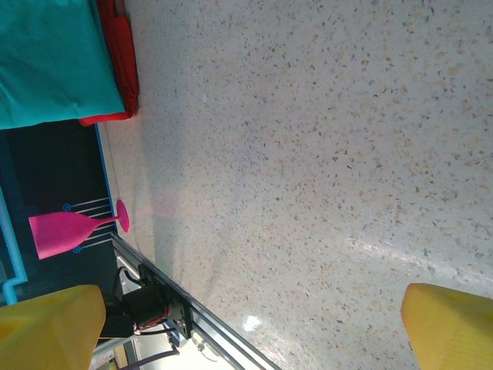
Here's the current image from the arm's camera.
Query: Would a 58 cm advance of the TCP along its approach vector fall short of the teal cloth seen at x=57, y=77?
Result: No
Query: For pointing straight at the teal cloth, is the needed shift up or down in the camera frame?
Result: The gripper should go up.
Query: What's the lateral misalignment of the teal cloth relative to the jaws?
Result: Around 25.7 cm left.
